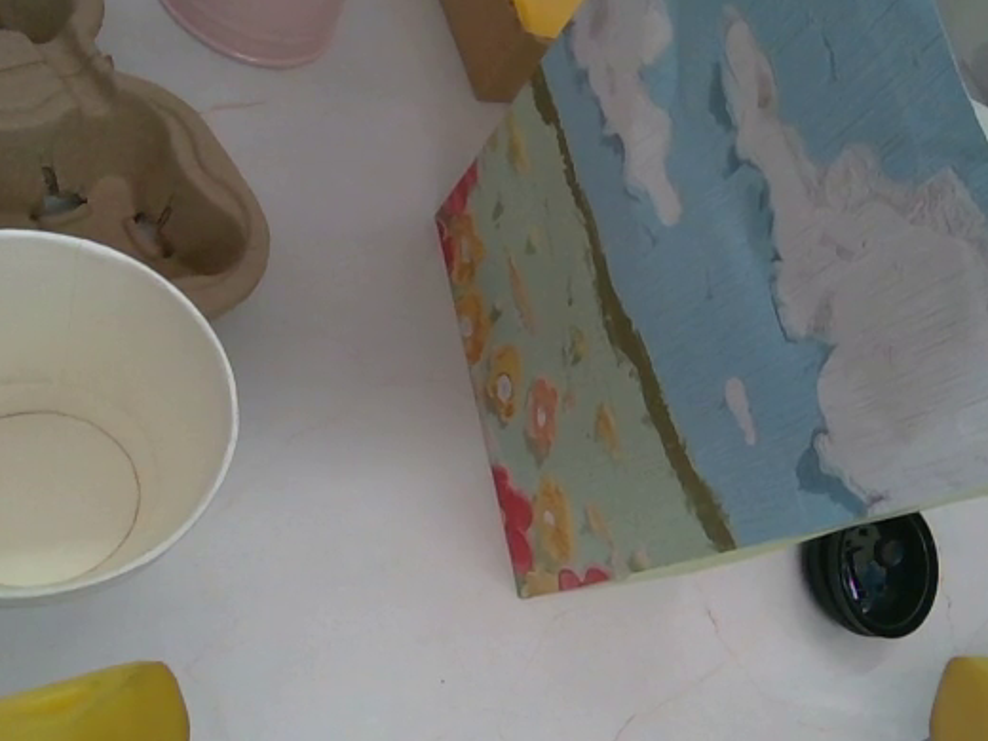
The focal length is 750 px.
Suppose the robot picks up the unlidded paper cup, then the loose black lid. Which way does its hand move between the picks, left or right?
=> right
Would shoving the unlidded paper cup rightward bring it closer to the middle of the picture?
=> yes
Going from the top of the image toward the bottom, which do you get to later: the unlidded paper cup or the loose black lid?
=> the loose black lid
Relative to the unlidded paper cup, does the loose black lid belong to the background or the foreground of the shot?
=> the background
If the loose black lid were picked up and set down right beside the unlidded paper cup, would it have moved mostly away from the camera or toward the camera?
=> toward the camera
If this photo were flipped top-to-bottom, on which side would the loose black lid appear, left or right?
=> right
